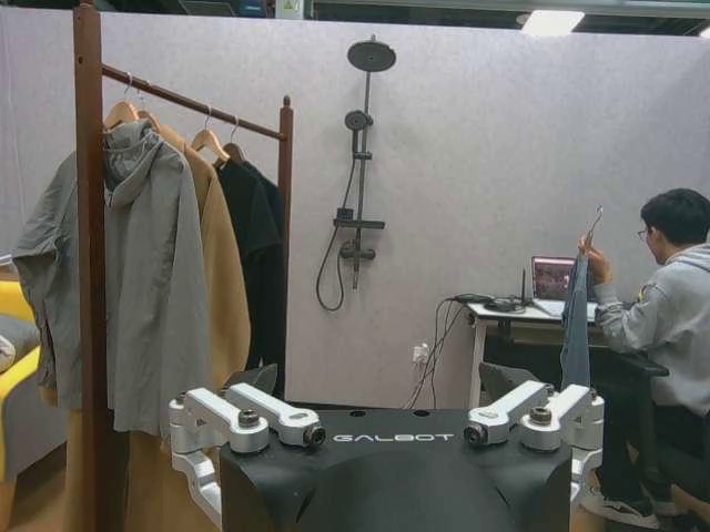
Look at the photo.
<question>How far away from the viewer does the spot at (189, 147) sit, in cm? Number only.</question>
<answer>97.8</answer>
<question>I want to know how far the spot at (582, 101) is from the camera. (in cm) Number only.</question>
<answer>231.8</answer>
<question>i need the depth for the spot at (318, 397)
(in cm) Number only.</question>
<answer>253.7</answer>
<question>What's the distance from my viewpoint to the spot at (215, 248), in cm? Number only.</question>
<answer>98.5</answer>
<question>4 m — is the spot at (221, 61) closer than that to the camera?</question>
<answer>yes</answer>
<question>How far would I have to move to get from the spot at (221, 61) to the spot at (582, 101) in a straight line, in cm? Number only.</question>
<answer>195.8</answer>
